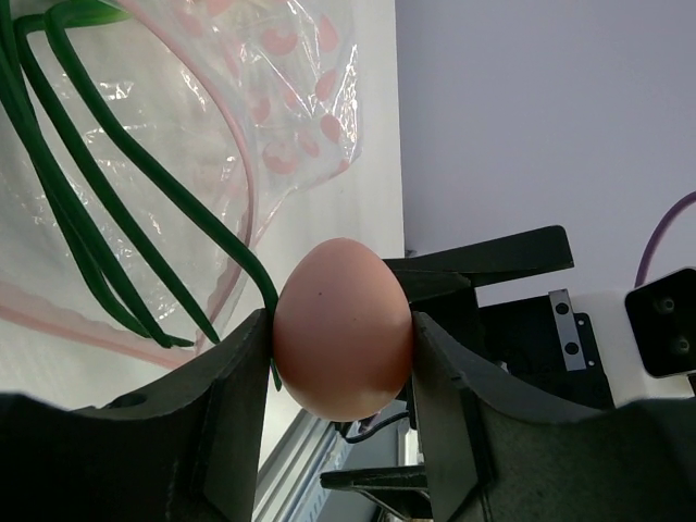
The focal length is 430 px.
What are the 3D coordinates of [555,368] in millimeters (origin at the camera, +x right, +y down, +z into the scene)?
(102, 51, 208)

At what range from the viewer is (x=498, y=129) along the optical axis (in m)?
0.674

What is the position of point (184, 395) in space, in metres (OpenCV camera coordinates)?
(-0.029, 0.023, 0.074)

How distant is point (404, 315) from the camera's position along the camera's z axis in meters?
0.131

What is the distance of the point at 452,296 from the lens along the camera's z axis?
23.3 cm

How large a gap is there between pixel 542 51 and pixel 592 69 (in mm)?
73

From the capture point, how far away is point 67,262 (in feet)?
0.647

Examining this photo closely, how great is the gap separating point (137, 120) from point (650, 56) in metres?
0.649

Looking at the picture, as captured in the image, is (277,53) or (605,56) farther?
(605,56)

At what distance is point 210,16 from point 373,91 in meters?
0.312

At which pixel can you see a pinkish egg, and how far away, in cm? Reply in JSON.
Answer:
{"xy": [343, 333], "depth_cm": 12.0}

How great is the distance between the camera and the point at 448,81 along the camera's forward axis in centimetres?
67.1

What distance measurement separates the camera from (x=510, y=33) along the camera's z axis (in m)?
0.612

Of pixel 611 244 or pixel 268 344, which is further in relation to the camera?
pixel 611 244

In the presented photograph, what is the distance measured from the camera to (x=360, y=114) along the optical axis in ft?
1.628

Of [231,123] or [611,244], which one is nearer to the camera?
[231,123]

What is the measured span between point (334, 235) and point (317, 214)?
0.157 feet

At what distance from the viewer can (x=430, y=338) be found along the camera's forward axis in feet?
0.369
